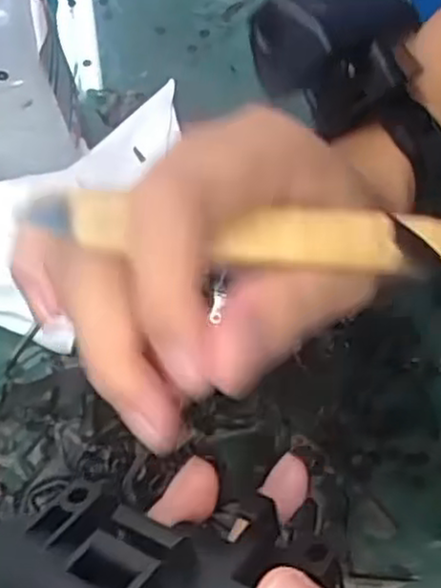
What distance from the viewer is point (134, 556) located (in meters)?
0.15

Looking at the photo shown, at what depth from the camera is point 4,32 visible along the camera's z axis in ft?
0.85

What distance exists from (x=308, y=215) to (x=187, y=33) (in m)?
0.23

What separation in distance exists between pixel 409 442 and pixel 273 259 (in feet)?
0.54

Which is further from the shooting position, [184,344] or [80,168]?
[80,168]

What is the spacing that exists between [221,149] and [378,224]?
0.154 feet

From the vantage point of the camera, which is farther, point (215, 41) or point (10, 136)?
point (215, 41)

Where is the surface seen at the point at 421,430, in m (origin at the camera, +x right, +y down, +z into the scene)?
(0.084, 0.057, 0.305)

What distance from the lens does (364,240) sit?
0.18m

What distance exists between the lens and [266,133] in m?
0.17

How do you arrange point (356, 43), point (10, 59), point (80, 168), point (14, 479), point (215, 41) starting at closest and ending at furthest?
point (356, 43)
point (10, 59)
point (14, 479)
point (80, 168)
point (215, 41)

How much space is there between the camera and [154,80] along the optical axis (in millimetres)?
370

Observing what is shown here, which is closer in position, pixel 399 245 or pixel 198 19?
pixel 399 245

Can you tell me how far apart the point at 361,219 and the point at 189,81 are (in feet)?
0.69

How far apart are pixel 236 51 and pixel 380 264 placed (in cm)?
22.9

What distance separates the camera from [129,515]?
0.16 metres

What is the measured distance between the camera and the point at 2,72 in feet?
0.90

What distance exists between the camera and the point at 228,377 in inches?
6.05

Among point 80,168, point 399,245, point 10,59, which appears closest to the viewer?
point 399,245

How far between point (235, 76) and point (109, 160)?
81 mm

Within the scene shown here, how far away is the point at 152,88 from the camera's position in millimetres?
369

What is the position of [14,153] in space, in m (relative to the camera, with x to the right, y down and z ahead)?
(-0.090, -0.062, 0.319)

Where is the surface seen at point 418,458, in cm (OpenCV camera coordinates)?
(8.2, 6.7, 30.1)
